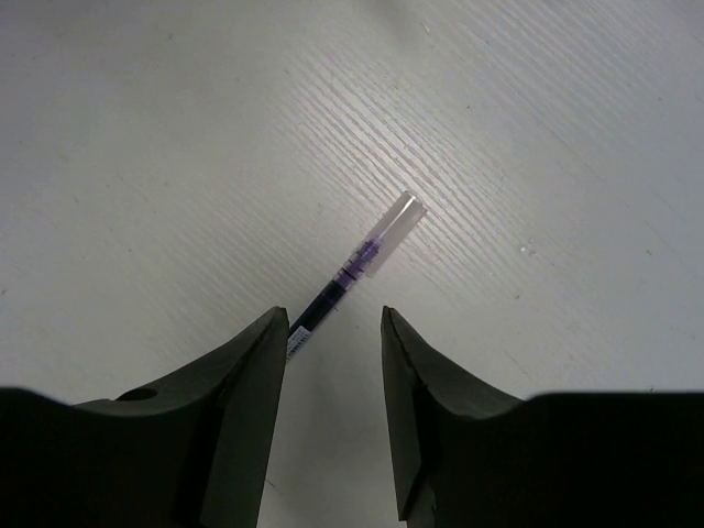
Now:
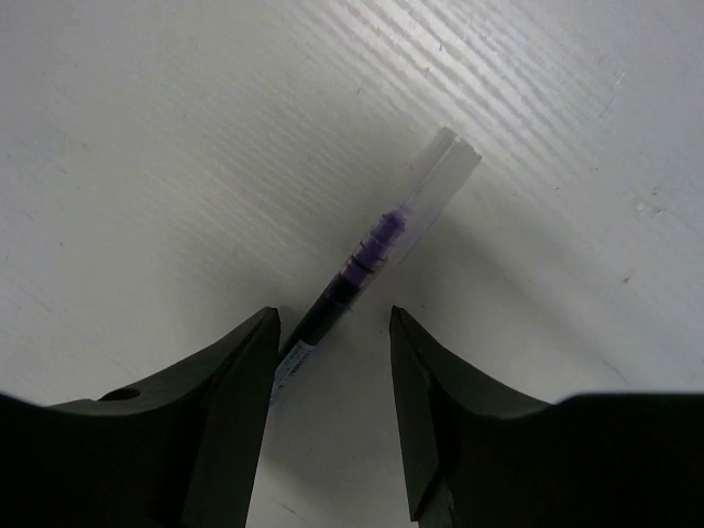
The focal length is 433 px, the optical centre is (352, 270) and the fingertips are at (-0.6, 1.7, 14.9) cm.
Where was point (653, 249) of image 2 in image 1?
[533, 277]
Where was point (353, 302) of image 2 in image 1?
[339, 302]
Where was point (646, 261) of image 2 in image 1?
[529, 285]
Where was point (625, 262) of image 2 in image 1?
[516, 285]
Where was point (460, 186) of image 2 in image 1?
[413, 228]
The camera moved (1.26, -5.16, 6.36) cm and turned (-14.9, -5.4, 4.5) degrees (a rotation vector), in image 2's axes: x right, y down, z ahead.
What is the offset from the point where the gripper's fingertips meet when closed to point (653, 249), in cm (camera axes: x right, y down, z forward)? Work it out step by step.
Same point in image 1: (533, 277)
Lens distortion: small
Without the rotation = (533, 277) rotated by (14.9, 5.4, -4.5) degrees = (586, 142)
Disparity in y = 142 - 249 = -107 px
Pixels from centre = 142 - 270 = -128 px
Depth = (focal length * move down - pixels from centre * move ahead) / disparity = (433 * (-5.16) - (-128) * 6.36) / (-107) = (-2234.28 - (-814.08)) / (-107) = -1420.2 / (-107) = 13.3 cm
Right of the camera ~ 9.4 cm
Down from the camera ~ -0.7 cm
From the fingertips = (right, down, depth) - fingertips = (9.4, -0.7, 13.3) - (-0.6, 1.7, 14.9) = (10.0, -2.4, -1.6) cm
Would the fingertips close on that exact spot? no
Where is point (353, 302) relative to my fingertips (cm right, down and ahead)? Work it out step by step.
Same point in image 1: (339, 302)
Lens distortion: small
Without the rotation = (339, 302) rotated by (14.9, 5.4, -4.5) degrees = (378, 188)
Disparity in y = 188 - 302 = -114 px
Pixels from centre = 188 - 270 = -82 px
Depth = (focal length * move down - pixels from centre * move ahead) / disparity = (433 * (-5.16) - (-82) * 6.36) / (-114) = (-2234.28 - (-521.52)) / (-114) = -1712.76 / (-114) = 15.0 cm
Right of the camera = (x - centre x) * depth / focal length = (353 - 352) * 15.0 / 433 = 0.0 cm
Down from the camera = (y - centre y) * depth / focal length = (302 - 270) * 15.0 / 433 = 1.1 cm
From the fingertips = (right, down, depth) - fingertips = (0.0, 1.1, 15.0) - (-0.6, 1.7, 14.9) = (0.6, -0.6, 0.1) cm
Would the fingertips close on that exact spot? yes
